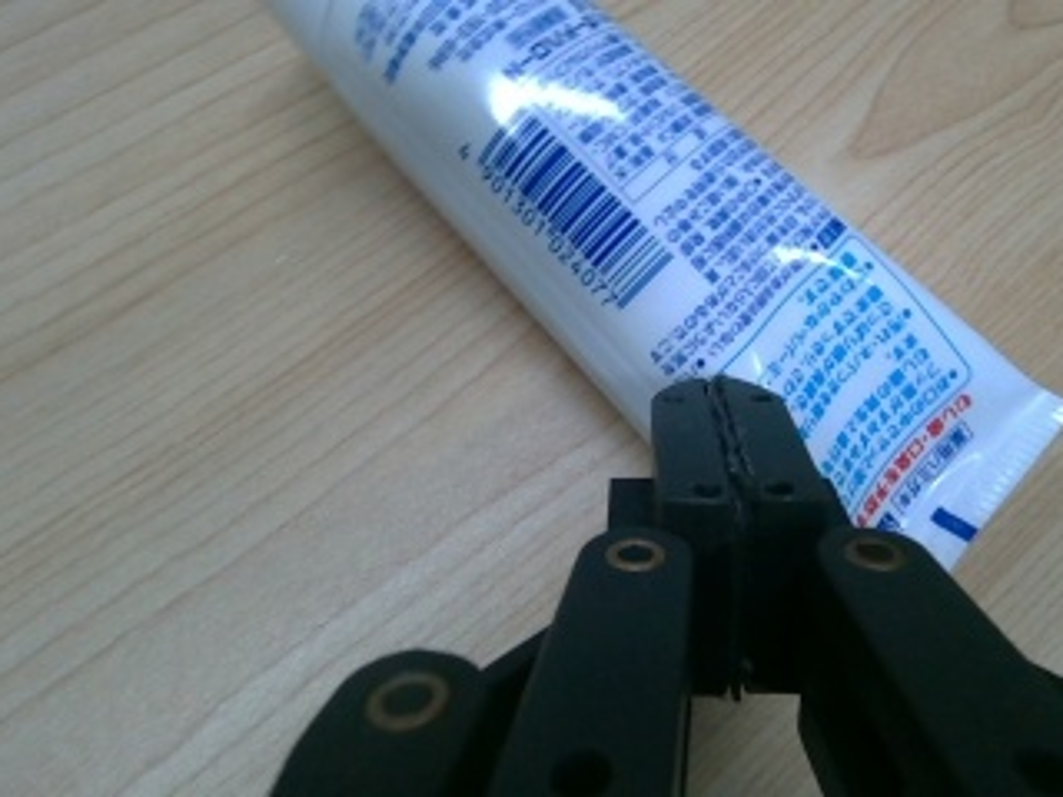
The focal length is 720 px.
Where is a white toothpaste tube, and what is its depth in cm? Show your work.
Pixel: (685, 267)
Edges: (561, 341), (739, 131)
Span in pixels = sqrt((739 - 561)**2 + (341 - 131)**2) = 275 px
Actual span ~ 4.5 cm
Distance from the camera = focal length * actual span / span in pixels = 720 * 4.5 / 275 = 11.8 cm
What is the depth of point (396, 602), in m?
0.114
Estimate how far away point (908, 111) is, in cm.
15.4
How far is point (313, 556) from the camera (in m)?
0.115
